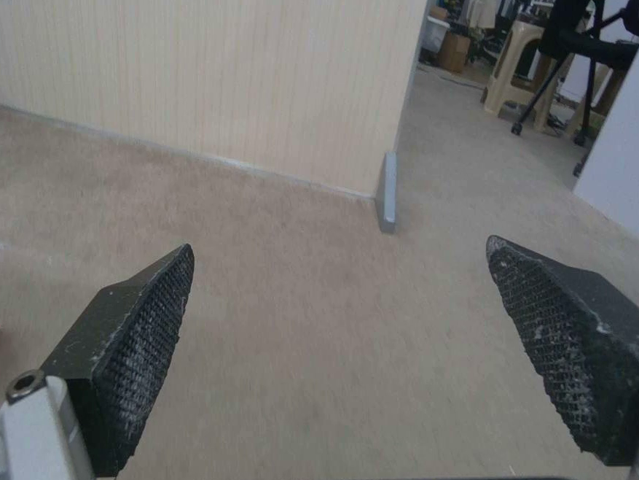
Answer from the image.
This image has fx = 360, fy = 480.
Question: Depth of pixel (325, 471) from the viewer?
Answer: 44.7 cm

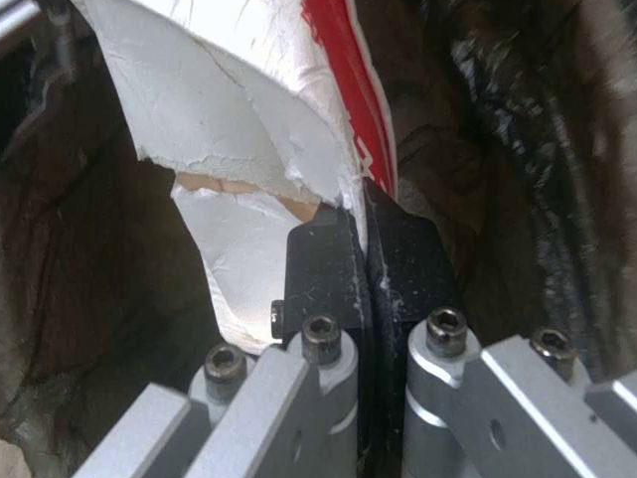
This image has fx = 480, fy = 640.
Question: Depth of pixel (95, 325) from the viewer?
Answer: 34.8 cm

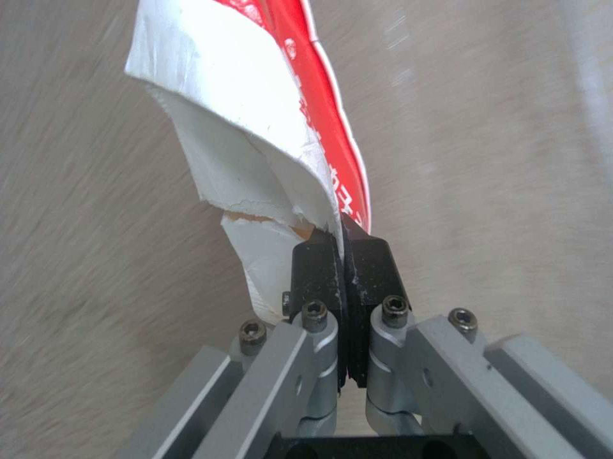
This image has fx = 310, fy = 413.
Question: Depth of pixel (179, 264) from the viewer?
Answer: 21.8 cm

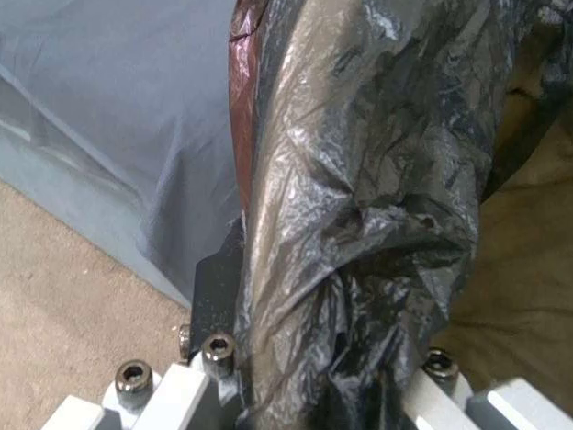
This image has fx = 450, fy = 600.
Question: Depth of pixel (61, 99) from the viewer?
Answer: 47.5 cm

